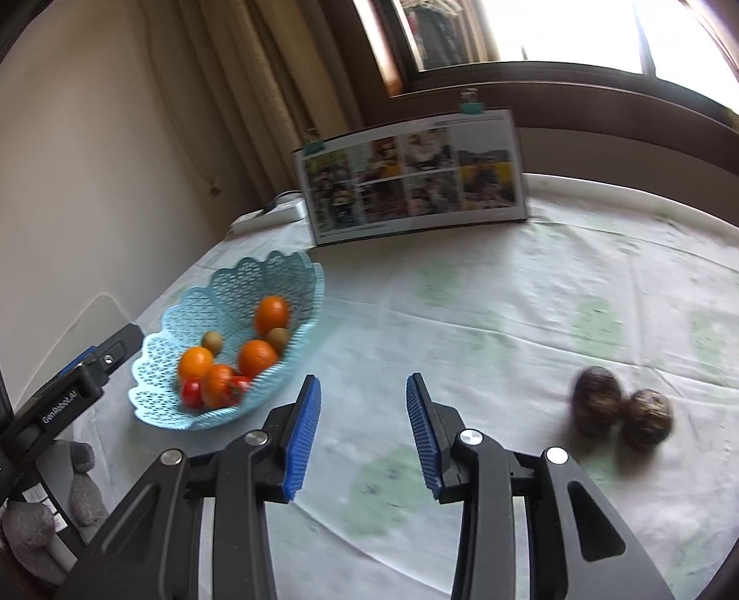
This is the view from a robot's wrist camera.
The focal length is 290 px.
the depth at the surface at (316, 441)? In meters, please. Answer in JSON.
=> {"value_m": 0.182}
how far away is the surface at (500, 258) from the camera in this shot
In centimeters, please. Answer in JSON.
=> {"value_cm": 27.5}
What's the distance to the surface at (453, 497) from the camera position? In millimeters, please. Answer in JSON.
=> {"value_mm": 62}
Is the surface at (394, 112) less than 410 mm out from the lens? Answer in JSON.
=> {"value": false}
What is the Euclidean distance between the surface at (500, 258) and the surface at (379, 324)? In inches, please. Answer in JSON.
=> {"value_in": 5.6}
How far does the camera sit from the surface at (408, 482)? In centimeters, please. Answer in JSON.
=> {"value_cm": 14.3}
